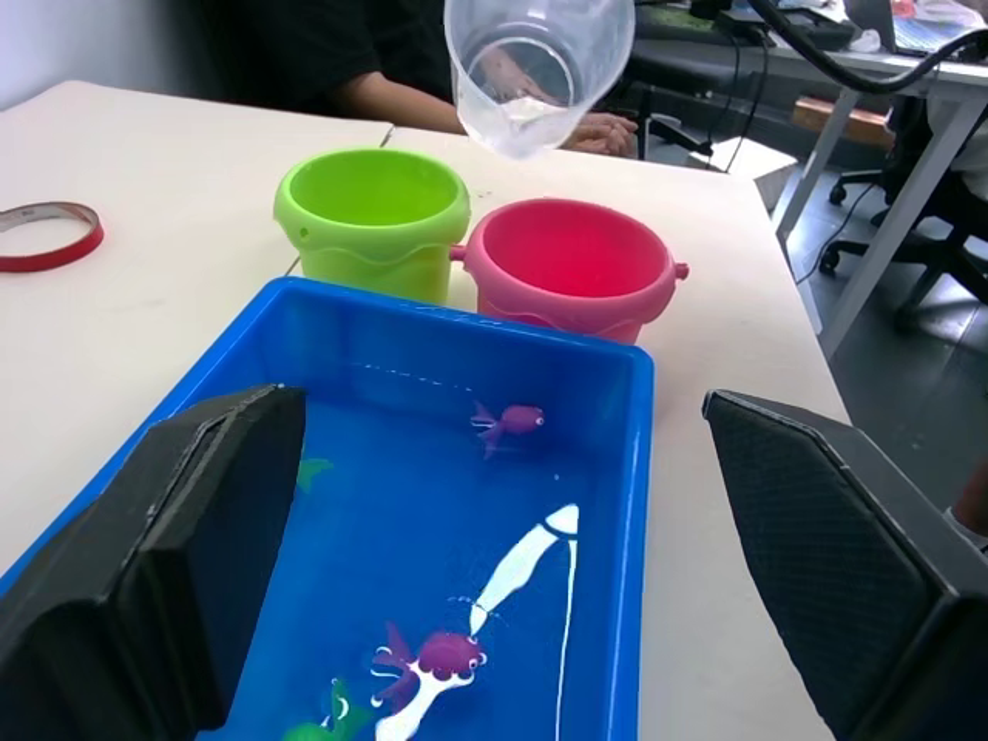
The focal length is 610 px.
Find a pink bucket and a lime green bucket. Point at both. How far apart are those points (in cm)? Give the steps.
Pink bucket: pixel (571, 266), depth ≈ 39.8 cm
Lime green bucket: pixel (362, 246), depth ≈ 33.4 cm
Gap across the image ≈ 12.4 cm
Depth gap = 39.8 - 33.4 = 6.4 cm
Total distance = √(gap across the image² + depth gap²) = √(12.4² + 6.4²) = 14.0 cm
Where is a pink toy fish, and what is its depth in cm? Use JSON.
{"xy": [519, 420], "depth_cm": 32.9}
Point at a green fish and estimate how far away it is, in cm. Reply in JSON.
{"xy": [355, 717], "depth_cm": 22.4}
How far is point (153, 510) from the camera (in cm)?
6.0
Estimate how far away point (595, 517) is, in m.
0.285
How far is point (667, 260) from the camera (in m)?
0.351
